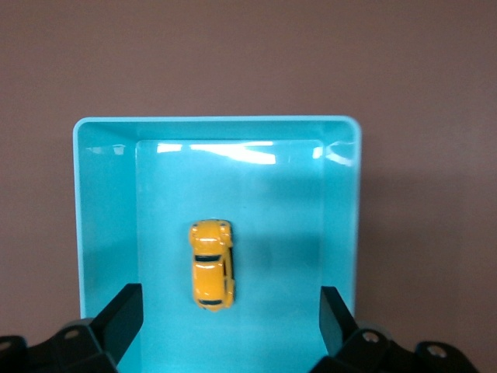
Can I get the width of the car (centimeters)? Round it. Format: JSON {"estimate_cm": 4}
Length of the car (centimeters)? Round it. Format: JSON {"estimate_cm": 10}
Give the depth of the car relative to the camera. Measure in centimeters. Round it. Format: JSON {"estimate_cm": 33}
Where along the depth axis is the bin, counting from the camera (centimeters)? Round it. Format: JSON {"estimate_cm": 31}
